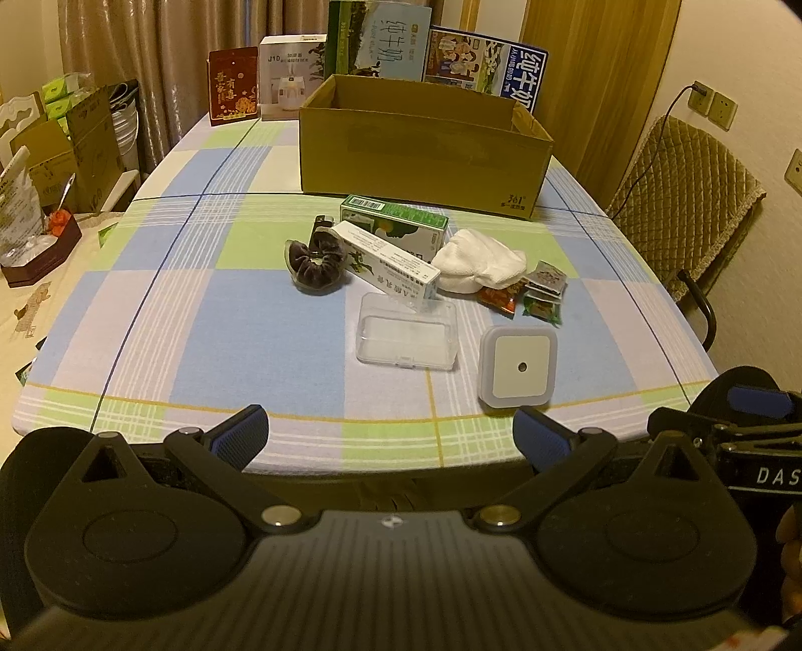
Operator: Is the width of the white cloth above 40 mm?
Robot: Yes.
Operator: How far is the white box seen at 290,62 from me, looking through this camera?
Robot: 609 mm.
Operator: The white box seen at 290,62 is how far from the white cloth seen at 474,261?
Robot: 595 mm.
